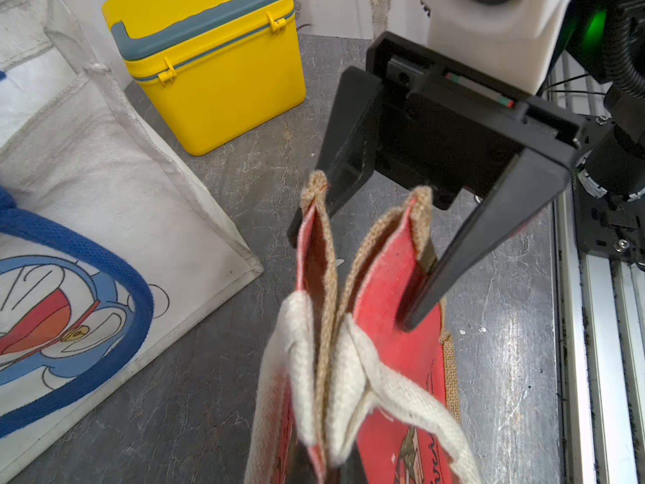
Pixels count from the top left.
which farther the spot at pixel (86, 104) vs the red bag located at (387, 287) = spot at pixel (86, 104)
which farther the spot at pixel (102, 298) vs the spot at pixel (472, 240) = spot at pixel (102, 298)
which farther the spot at pixel (527, 459) vs the spot at pixel (399, 248) = spot at pixel (527, 459)
the spot at pixel (75, 380) z-depth (mm) = 270
the spot at pixel (577, 458) distance from lens (mm) = 251
